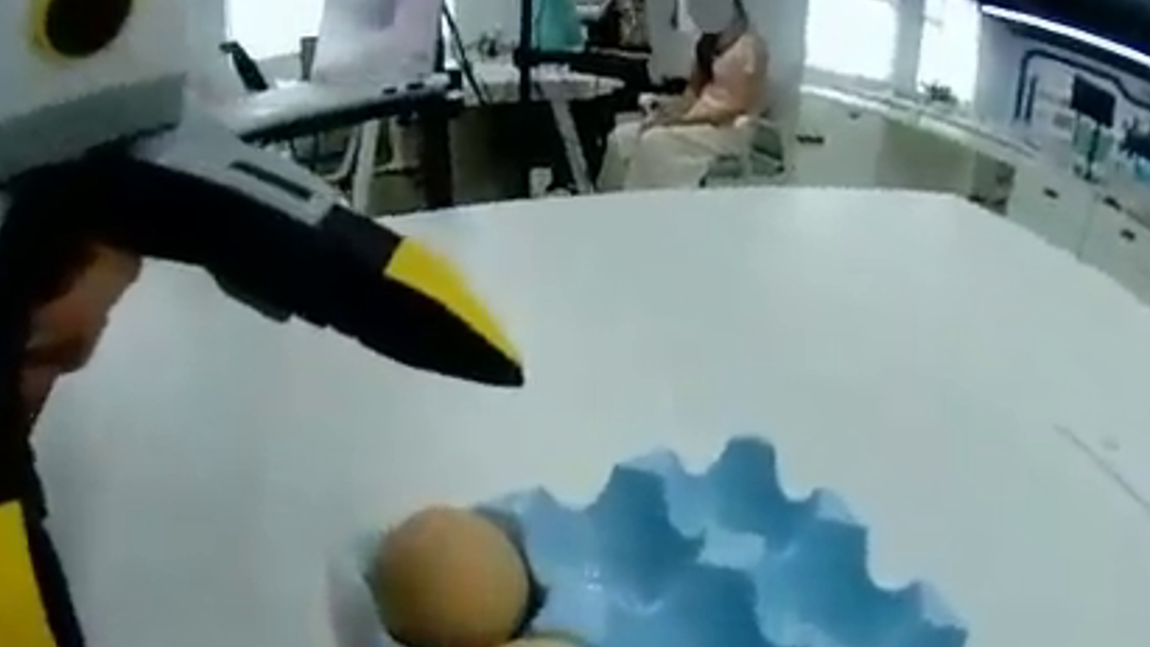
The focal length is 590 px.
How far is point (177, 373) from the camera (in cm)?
30.4
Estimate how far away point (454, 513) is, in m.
0.149
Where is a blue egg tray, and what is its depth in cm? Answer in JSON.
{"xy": [714, 569], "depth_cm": 15.1}
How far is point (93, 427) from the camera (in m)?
0.260
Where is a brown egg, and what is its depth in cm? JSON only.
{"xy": [449, 575], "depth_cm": 13.5}
